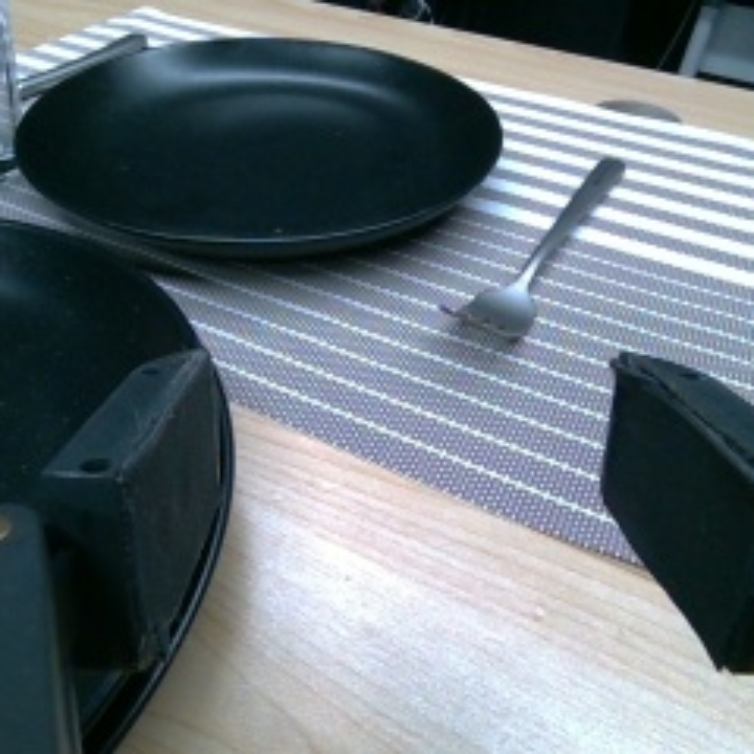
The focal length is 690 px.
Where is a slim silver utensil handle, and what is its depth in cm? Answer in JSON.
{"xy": [604, 174], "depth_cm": 32.6}
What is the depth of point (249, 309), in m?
0.25
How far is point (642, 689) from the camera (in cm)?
15.3
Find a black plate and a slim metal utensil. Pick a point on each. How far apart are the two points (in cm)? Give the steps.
Black plate: at (240, 149), depth ≈ 32.2 cm
Slim metal utensil: at (497, 309), depth ≈ 24.9 cm
Gap across the image ≈ 13.5 cm
Depth gap = 32.2 − 24.9 = 7.3 cm
Total distance = √(gap across the image² + depth gap²) = √(13.5² + 7.3²) = 15.3 cm
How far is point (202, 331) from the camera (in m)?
0.24
